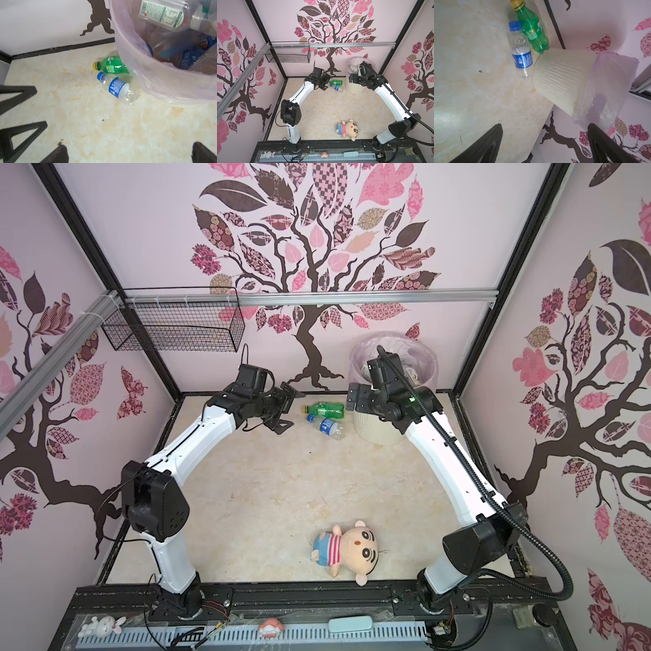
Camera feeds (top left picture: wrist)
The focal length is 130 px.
I want the one farther from the camera, point (134, 58) or point (21, 66). -> point (21, 66)
I want the one farther from the camera, point (64, 151) or the pale pink bag at pixel (169, 85). -> pale pink bag at pixel (169, 85)
I want the one farther from the camera, point (165, 36) or point (31, 82). -> point (31, 82)
